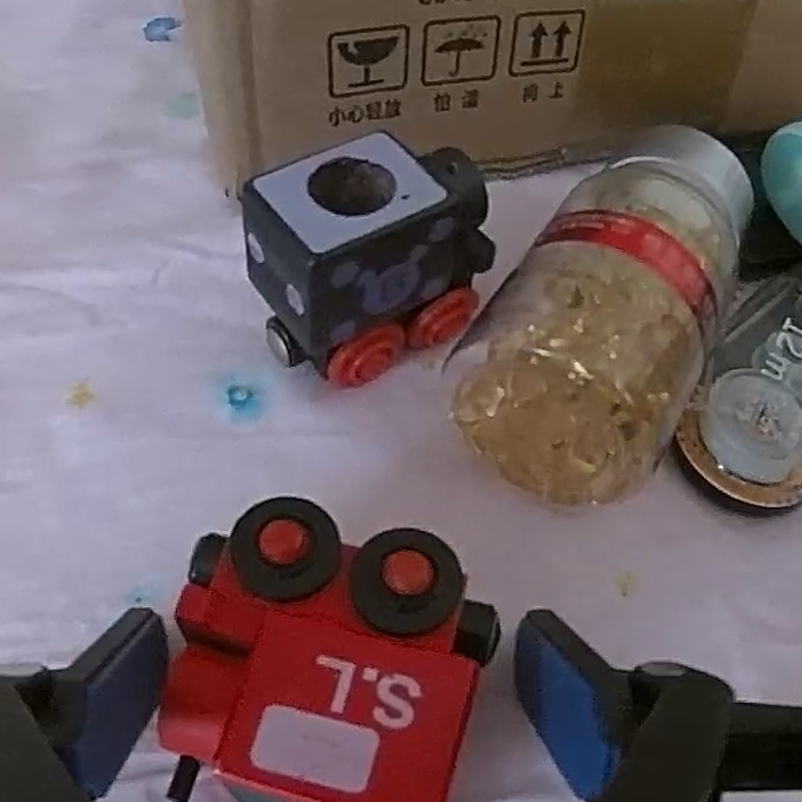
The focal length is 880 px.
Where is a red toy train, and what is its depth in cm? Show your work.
Location: (322, 684)
Opposite edges: (186, 639), (473, 696)
Size in pixels = √((473 - 186)² + (696 - 639)²) = 293 px
Real size ≈ 4.5 cm
Distance from the camera = focal length · real size / size in pixels = 880 · 4.5 / 293 = 13.5 cm
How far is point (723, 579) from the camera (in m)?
0.17
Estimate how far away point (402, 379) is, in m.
0.20
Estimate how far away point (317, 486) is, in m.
0.18
